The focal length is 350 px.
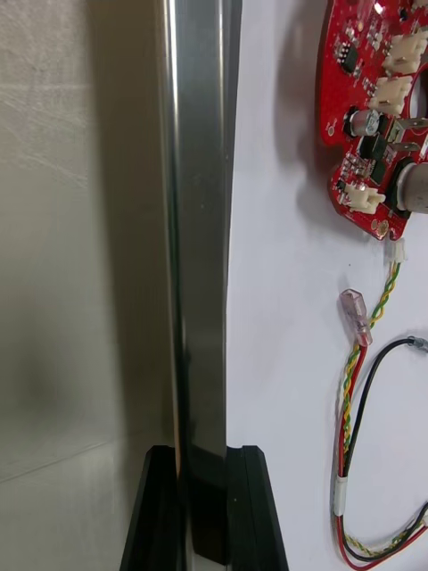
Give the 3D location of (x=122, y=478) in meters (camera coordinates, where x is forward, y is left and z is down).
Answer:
(0.108, 0.026, 0.060)

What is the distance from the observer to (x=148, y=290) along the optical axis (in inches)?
3.87

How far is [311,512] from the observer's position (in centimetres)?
16.1

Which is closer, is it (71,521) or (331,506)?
(71,521)

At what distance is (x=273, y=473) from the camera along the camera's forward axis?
5.63 inches

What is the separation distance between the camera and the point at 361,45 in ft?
0.324

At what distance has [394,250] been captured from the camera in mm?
143

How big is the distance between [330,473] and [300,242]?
0.367 ft

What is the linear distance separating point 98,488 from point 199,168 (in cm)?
9.6

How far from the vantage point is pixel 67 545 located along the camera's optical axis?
0.335ft

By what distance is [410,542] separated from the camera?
0.211 m

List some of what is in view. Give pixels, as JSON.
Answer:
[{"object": "black cable", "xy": [384, 351]}]

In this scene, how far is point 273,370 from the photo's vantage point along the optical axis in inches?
5.11

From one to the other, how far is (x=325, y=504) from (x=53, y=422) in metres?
0.138

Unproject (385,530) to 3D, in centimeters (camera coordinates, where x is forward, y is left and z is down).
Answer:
(19.6, -10.1, 13.8)

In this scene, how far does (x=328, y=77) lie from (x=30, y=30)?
0.075 meters

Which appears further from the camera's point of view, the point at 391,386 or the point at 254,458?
the point at 391,386

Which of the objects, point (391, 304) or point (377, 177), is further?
point (391, 304)
